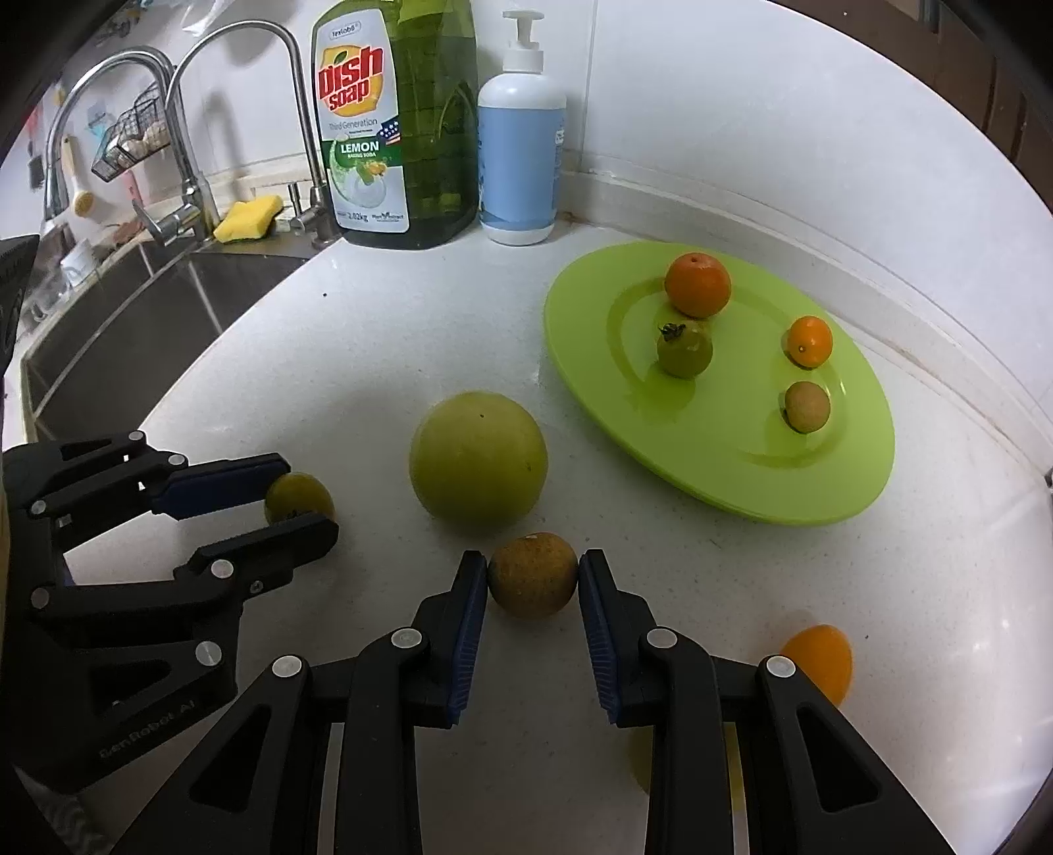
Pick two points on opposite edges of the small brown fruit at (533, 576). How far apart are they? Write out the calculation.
True span ≈ 2.7 cm
Endpoints: (533, 533), (533, 619)
Span in pixels = 619 - 533 = 86 px
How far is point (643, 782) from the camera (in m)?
0.10
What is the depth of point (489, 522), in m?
0.13
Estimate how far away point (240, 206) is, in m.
0.34
